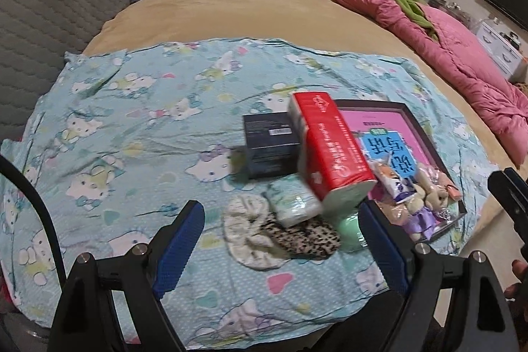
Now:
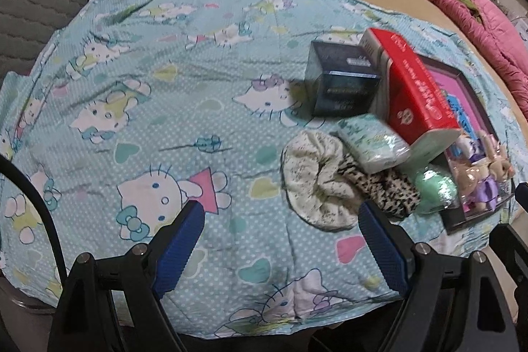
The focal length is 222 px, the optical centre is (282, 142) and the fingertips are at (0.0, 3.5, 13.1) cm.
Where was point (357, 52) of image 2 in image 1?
[283, 120]
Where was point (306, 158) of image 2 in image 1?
[239, 217]
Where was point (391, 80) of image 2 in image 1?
[307, 144]
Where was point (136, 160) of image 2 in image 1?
[119, 223]
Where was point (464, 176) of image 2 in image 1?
[389, 215]
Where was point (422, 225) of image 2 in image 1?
[349, 260]
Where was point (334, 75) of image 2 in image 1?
[256, 149]
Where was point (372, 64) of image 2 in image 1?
[293, 130]
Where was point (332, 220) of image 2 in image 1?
[259, 263]
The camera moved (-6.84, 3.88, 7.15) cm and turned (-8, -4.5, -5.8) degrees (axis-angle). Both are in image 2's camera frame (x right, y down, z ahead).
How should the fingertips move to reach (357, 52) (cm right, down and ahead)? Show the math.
Same point in image 1: (283, 120)
Lens distortion: too large to triangulate
Estimated depth ≈ 26.6 cm
Right of the camera ≈ 9.9 cm
Down from the camera ≈ -11.9 cm
Offset = (right, down, depth) - fingertips = (9.9, -11.9, 26.6) - (0.0, 3.5, 13.1) = (9.9, -15.4, 13.5) cm
Between the fingers? no
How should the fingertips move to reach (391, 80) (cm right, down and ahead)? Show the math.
Same point in image 1: (307, 144)
Lens distortion: too large to triangulate
Estimated depth ≈ 23.2 cm
Right of the camera ≈ 12.8 cm
Down from the camera ≈ -7.3 cm
Offset = (right, down, depth) - fingertips = (12.8, -7.3, 23.2) - (0.0, 3.5, 13.1) = (12.8, -10.8, 10.1) cm
Between the fingers? no
